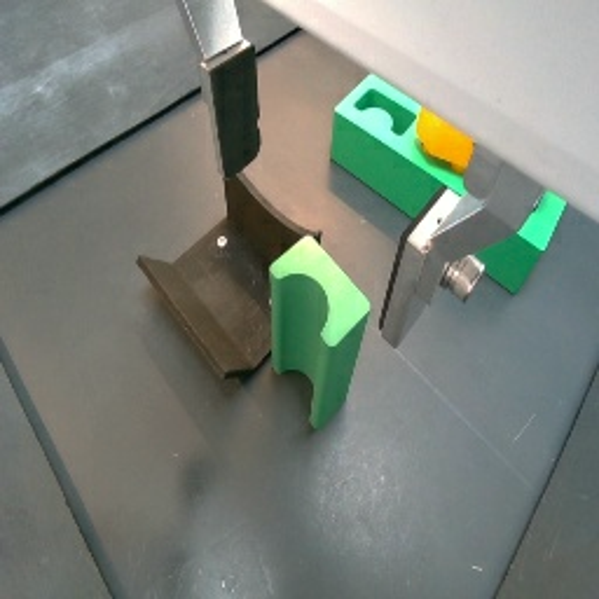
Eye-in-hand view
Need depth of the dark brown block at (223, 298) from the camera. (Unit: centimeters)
33.6
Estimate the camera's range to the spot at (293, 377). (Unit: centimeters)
31.1
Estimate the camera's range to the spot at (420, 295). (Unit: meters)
0.119
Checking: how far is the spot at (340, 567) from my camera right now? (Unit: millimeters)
250
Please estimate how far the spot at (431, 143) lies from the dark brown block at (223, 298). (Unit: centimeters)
22.5
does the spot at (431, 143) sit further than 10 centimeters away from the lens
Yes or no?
yes
